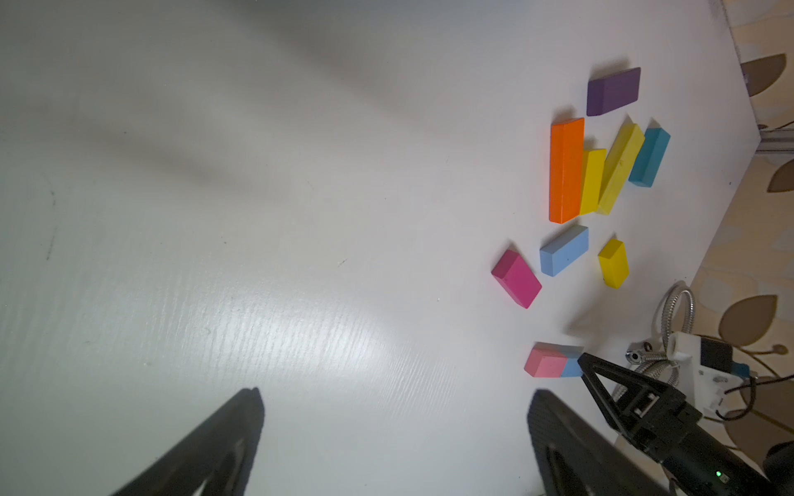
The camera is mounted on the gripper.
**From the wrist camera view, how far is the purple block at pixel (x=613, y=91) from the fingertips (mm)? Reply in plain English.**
Something like 324 mm.

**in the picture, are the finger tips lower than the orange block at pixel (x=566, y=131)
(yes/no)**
Yes.

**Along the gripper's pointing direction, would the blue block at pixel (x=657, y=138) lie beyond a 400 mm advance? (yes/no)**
no

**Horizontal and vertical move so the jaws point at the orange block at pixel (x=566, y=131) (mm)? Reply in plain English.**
Approximately 152 mm right and 63 mm up.

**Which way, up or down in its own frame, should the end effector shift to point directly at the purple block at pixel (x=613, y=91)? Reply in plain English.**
It's up.

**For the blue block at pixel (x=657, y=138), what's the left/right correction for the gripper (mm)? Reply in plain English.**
About 303 mm right, I think.

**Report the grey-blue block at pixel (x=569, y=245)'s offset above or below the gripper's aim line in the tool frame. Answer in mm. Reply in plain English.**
Move 43 mm down.

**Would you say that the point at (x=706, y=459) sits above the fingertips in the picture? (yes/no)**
No.

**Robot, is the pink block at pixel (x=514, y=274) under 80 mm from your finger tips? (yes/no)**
no

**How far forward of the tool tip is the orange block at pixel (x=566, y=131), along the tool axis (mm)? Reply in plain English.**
About 202 mm.

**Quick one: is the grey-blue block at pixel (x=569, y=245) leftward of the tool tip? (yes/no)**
no

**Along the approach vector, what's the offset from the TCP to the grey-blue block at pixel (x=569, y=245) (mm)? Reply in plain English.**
I'd say 200 mm.

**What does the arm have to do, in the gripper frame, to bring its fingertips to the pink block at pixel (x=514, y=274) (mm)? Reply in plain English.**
Move the gripper 112 mm right, 53 mm down and 162 mm forward.

